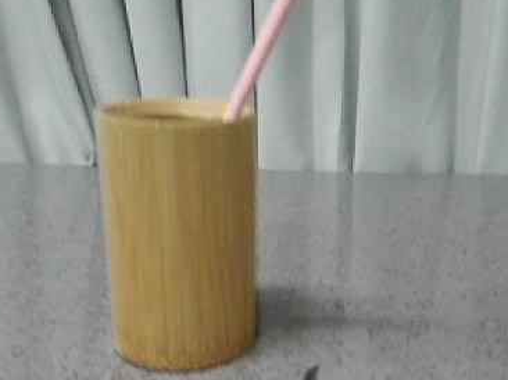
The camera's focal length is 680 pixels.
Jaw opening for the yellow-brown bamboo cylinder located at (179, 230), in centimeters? 7.6cm.
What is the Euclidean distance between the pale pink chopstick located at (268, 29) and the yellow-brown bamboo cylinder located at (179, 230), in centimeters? 10.4cm.
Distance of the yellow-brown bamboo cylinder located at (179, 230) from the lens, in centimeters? 33.4cm.
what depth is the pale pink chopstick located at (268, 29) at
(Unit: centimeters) 32.1cm.
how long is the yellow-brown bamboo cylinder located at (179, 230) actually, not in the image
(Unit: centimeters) 15.1cm.
